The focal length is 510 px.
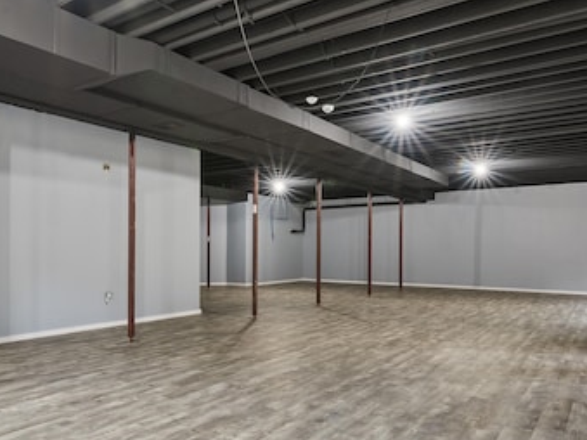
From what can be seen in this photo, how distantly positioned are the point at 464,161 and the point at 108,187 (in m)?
7.15

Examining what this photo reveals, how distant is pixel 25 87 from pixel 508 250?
39.0ft

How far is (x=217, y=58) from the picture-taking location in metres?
4.87

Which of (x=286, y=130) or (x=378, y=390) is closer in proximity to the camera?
(x=378, y=390)

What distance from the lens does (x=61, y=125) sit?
585 centimetres

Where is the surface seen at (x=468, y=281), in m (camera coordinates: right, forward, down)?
(4.52, 13.73, 1.64)

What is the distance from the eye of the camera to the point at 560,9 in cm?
401

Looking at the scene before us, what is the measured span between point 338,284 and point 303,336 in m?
8.40

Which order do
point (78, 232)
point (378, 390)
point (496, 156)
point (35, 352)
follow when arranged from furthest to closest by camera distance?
1. point (496, 156)
2. point (78, 232)
3. point (35, 352)
4. point (378, 390)

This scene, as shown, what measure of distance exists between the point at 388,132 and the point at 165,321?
14.3ft

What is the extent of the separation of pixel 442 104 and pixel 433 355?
3053mm

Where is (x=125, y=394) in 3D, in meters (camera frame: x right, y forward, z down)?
(-1.24, 3.61, 1.28)

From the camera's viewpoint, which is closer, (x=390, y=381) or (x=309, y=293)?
(x=390, y=381)

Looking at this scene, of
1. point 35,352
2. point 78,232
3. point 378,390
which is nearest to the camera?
point 378,390

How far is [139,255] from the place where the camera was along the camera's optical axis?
6.87 metres

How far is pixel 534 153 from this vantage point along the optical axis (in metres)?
9.64

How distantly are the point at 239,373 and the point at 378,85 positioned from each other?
3.43 m

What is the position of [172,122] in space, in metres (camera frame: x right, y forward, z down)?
(-1.42, 5.89, -1.12)

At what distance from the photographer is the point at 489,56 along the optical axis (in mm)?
4924

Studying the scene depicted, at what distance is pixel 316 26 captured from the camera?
14.1 ft

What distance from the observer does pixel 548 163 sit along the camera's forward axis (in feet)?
35.1

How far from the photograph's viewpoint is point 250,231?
45.9 ft

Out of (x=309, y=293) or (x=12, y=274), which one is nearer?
(x=12, y=274)
